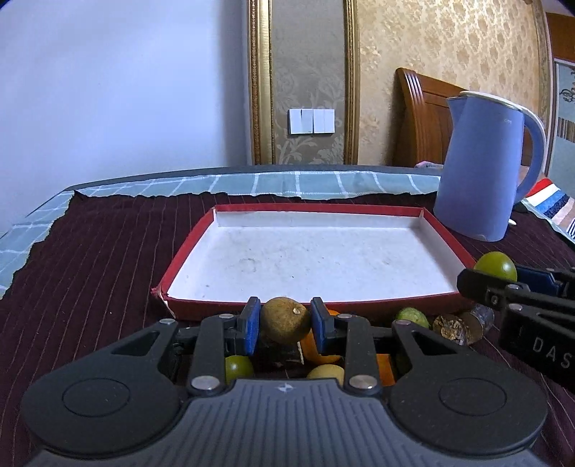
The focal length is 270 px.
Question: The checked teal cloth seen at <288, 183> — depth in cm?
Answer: I'd say 55.9cm.

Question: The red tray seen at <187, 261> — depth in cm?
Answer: I'd say 28.3cm.

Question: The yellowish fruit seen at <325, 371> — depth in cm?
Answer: I'd say 16.8cm.

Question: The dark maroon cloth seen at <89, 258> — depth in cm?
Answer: I'd say 32.3cm.

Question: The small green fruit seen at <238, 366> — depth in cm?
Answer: I'd say 16.5cm.

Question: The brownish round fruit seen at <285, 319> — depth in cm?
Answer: I'd say 13.4cm.

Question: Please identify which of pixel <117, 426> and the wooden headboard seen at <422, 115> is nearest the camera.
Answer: Pixel <117, 426> is nearer.

